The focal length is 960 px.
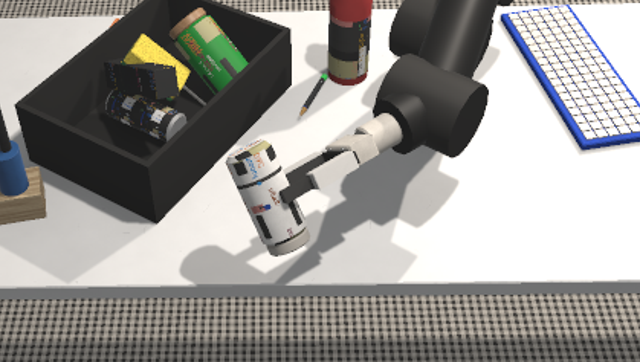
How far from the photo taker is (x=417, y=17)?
1462 mm

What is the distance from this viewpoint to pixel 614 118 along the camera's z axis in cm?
159.2

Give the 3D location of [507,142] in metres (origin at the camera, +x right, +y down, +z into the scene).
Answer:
(0.298, -0.061, 1.569)

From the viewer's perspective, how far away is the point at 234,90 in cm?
148.6

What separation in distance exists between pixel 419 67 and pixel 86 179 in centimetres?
53.2

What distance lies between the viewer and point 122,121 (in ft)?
5.121

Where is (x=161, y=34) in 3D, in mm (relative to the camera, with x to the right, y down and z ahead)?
(-283, -262, 1702)

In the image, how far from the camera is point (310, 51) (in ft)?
5.677

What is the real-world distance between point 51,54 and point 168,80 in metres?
0.414

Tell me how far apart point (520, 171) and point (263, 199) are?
48.9 centimetres

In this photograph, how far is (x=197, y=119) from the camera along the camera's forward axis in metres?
1.419

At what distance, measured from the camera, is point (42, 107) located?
1.484m

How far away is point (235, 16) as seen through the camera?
5.291 ft

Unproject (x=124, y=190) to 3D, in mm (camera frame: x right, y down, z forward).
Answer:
(-292, 13, 1420)

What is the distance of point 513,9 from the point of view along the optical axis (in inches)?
71.76
